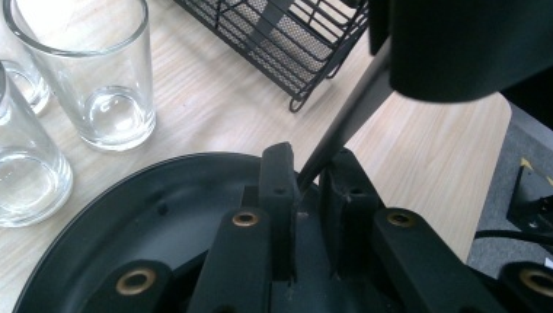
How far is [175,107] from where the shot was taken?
269mm

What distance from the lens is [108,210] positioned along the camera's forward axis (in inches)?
7.48

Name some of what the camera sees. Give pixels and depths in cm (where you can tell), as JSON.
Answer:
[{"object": "plate", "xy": [147, 200], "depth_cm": 20.4}, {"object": "dark slim handle", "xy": [345, 118]}, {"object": "glasses", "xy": [90, 63]}]

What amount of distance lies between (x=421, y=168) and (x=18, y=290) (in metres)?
0.332

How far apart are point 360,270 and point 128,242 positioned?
0.530 feet

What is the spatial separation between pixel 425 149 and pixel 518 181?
51.77 inches

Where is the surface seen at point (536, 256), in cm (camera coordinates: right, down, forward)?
(99.2, 38.3, 120.8)

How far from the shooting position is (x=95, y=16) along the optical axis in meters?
0.190

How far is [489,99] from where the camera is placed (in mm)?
397

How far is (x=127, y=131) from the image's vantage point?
22.1 centimetres

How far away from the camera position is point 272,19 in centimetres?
25.7

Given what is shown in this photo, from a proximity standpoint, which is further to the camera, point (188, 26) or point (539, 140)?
point (539, 140)

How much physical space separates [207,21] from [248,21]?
58 mm

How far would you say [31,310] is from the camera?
159 millimetres

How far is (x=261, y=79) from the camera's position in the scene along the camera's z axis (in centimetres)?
30.6

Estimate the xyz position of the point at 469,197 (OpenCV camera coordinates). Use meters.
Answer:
(0.194, 0.041, 0.317)

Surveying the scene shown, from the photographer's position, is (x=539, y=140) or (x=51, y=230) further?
(x=539, y=140)

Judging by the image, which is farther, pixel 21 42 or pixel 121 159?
pixel 121 159
